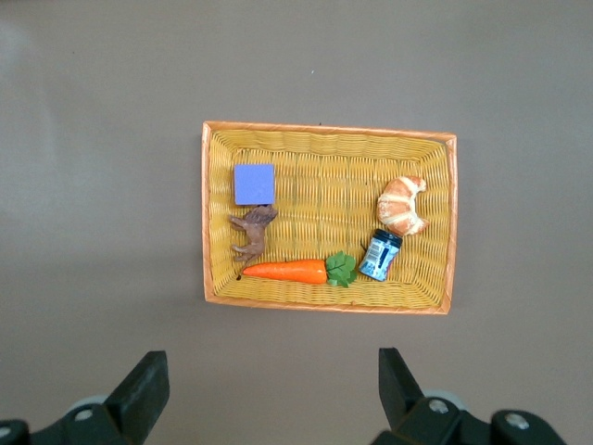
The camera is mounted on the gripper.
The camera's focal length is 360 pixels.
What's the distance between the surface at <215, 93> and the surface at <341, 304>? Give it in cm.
I get 40.8 cm.
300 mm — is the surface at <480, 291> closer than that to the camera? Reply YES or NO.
NO
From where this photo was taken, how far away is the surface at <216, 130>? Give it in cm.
The camera is 54.1 cm from the surface at <216, 130>.
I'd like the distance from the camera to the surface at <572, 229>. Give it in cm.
It's roughly 61.8 cm from the lens.
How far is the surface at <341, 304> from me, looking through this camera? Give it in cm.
I'd say 57.2 cm.
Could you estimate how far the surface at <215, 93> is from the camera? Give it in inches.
Depth: 23.7 in.
